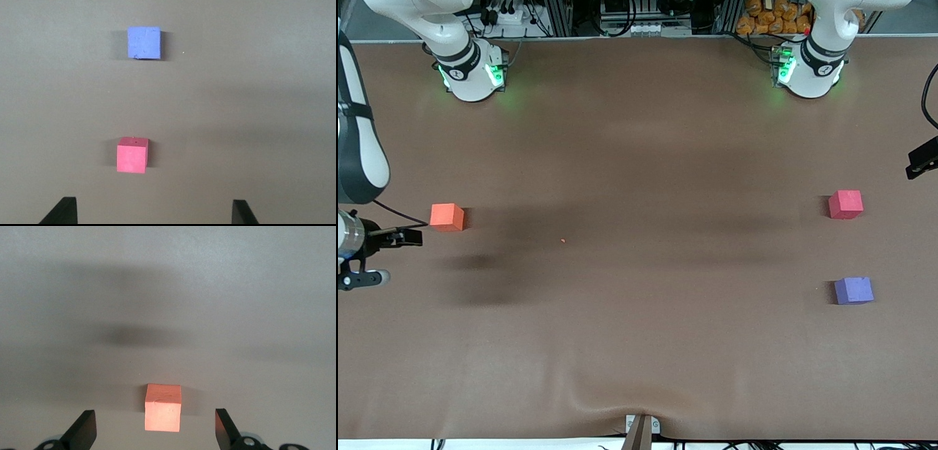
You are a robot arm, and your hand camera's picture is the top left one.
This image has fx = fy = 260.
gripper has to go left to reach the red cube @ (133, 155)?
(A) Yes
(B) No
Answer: A
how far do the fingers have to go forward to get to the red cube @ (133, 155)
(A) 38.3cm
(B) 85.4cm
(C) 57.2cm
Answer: A
